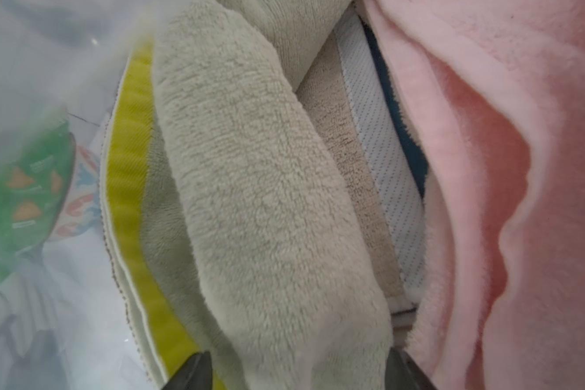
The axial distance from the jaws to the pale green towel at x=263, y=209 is 1.0 inches.
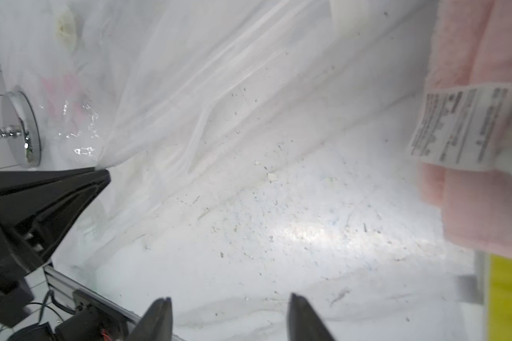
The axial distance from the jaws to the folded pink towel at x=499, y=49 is 1.5 inches.
